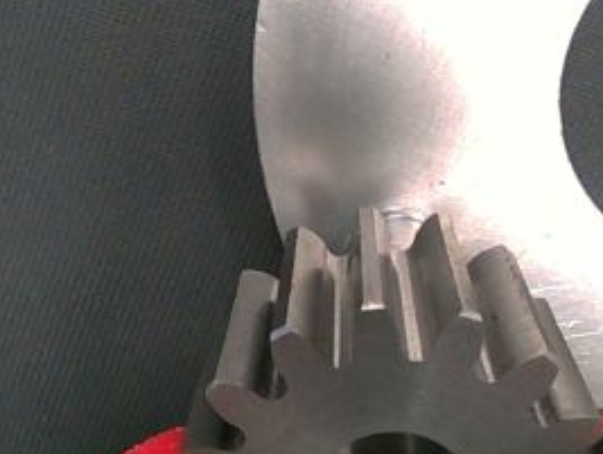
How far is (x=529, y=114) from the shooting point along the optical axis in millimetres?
126

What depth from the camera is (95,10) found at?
136mm

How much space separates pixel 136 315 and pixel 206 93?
0.131 ft

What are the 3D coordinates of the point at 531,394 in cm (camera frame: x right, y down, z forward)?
(2.1, 1.5, 7.9)

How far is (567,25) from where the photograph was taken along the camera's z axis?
123 millimetres

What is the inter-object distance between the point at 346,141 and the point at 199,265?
35 millimetres

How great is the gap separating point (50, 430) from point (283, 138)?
71 mm

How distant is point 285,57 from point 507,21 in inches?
1.25

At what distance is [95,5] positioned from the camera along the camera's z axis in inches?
5.34

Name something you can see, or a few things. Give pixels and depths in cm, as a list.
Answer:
- plate (484, 206): 13.0 cm

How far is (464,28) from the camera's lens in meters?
0.12

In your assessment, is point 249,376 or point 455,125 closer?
point 249,376

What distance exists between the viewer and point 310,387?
3.14 inches

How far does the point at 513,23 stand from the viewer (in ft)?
0.40

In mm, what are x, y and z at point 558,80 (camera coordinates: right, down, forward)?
(37, -21, 125)

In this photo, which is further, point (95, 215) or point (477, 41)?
point (95, 215)

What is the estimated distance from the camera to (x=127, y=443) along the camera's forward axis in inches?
6.14
